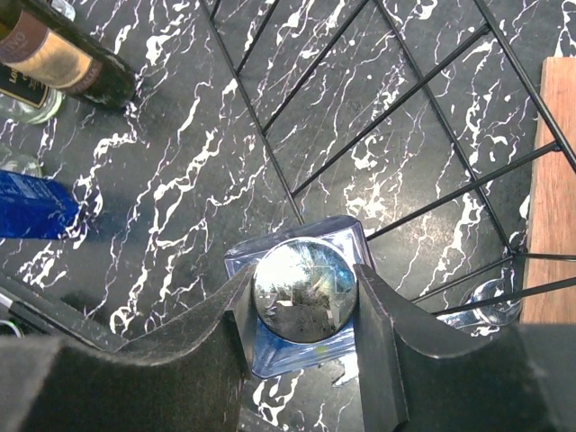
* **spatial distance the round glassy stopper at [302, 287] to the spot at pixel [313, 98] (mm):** 384
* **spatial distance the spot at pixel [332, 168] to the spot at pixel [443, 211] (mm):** 133
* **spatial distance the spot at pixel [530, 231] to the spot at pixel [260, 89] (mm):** 347
